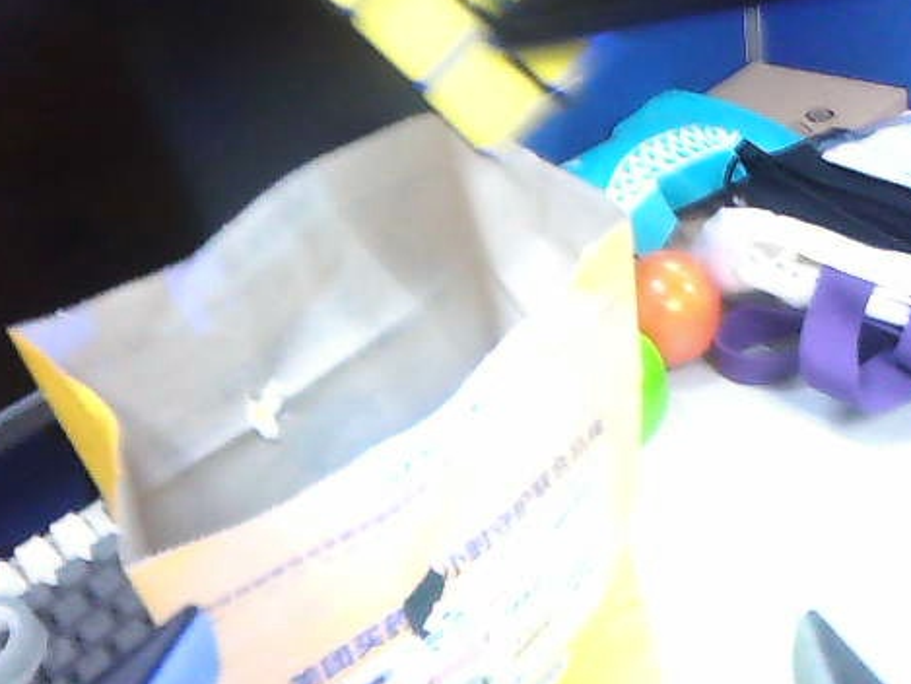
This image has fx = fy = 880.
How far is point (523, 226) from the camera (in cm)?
28.5
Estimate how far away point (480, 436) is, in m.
0.229
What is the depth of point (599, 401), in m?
0.271
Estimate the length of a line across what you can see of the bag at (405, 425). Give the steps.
True span ≈ 16.2 cm
Endpoints: (73, 440), (637, 416)
Span in the image = √((637 - 73)² + (440 - 416)²) = 565 px
